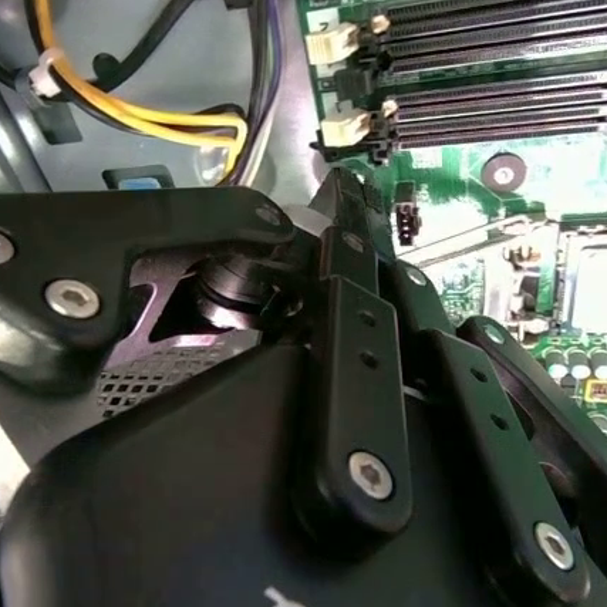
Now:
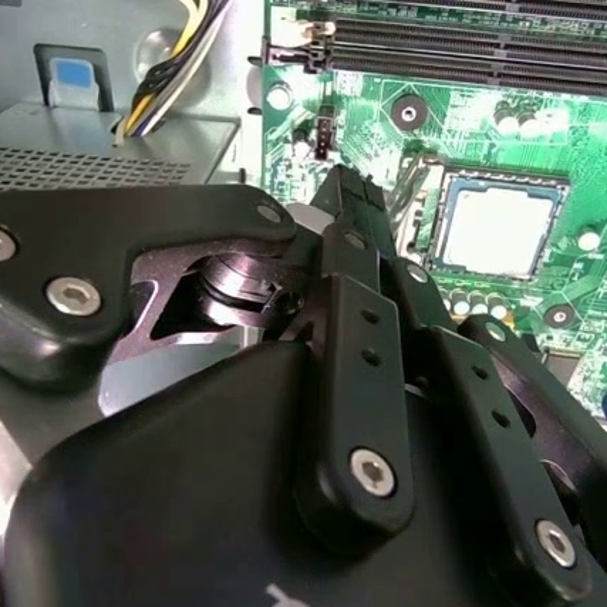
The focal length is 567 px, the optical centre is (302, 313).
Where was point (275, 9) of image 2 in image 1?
[326, 96]
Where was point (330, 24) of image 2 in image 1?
[390, 103]
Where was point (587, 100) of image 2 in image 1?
out of view
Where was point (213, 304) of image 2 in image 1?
moved
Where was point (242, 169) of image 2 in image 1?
hidden
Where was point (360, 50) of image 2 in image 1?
[431, 123]
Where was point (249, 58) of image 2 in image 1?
[312, 145]
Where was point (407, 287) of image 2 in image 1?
on the gripper
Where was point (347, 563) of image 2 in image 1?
on the gripper
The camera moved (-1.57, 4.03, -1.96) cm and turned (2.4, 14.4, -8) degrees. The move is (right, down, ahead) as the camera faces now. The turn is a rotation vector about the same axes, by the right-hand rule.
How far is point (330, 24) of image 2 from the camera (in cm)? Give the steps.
In image 1: (390, 103)
Lens distortion: small
Without the rotation = (390, 103) rotated by (-2.4, -14.4, 8) degrees = (273, 136)
Shift in y = 136 - 24 = 112 px
Pixels from centre = 136 - 313 = -177 px
Depth = (focal length * move down - pixels from centre * move ahead) / shift = (567 * 4.03 - (-177) * (-1.96)) / 112 = (2285.01 - 346.92) / 112 = 1938.09 / 112 = 17.3 cm
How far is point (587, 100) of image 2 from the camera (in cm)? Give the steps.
In image 1: out of view, so can't triangulate
Depth ≈ 17.8 cm
